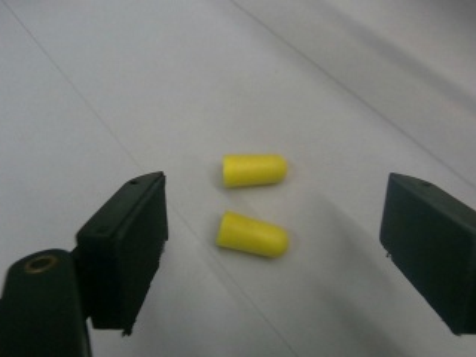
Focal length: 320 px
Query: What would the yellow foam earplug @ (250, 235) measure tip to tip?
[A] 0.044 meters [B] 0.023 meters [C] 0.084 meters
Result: B
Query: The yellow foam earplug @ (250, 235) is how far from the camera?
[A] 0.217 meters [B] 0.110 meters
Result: B
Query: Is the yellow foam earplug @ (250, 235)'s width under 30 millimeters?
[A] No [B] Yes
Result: B
